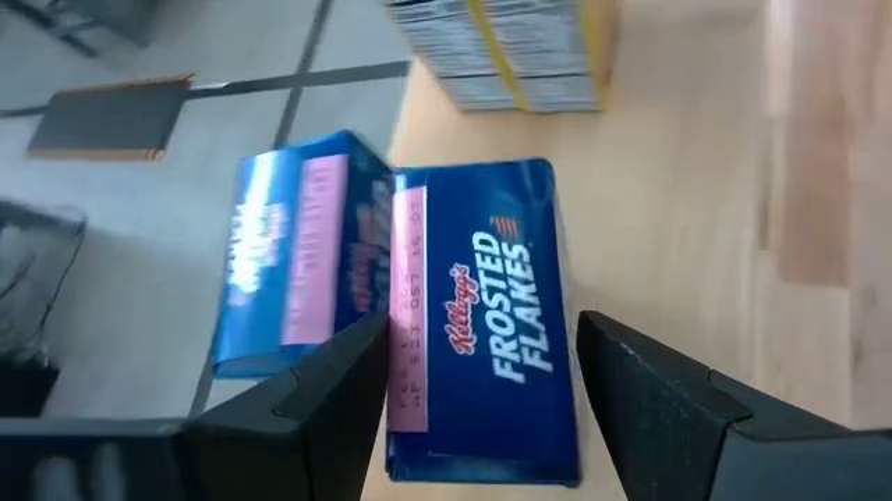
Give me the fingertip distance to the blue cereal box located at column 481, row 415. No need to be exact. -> 0.02 metres.
